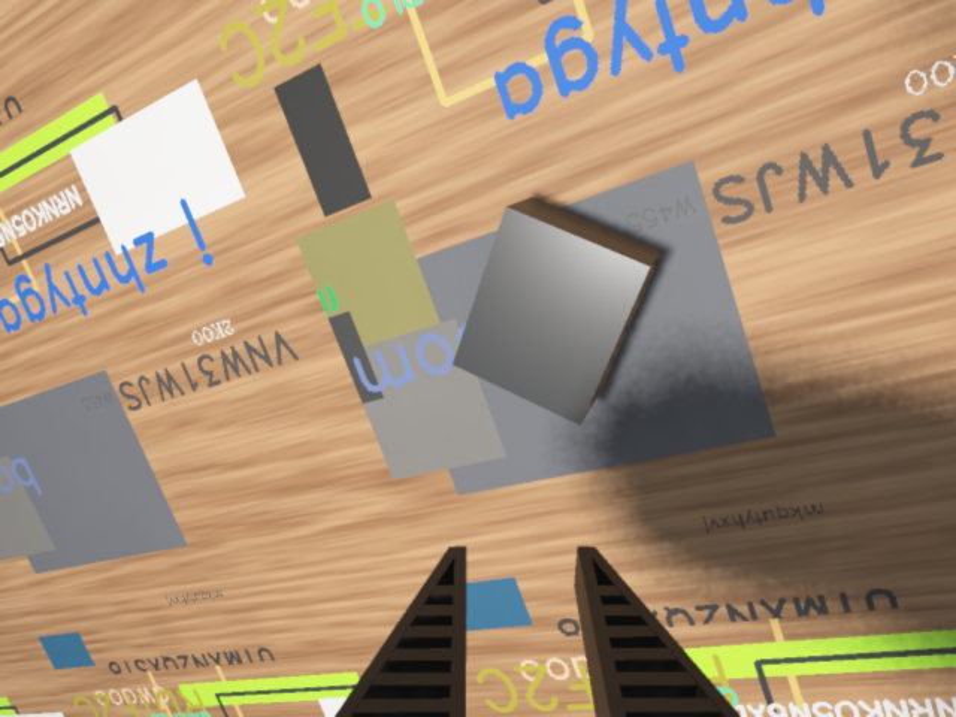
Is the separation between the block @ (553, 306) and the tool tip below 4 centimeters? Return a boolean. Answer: False
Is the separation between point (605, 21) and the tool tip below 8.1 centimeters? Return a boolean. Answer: False
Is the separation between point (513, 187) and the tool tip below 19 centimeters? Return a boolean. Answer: True
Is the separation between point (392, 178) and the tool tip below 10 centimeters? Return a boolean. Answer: False
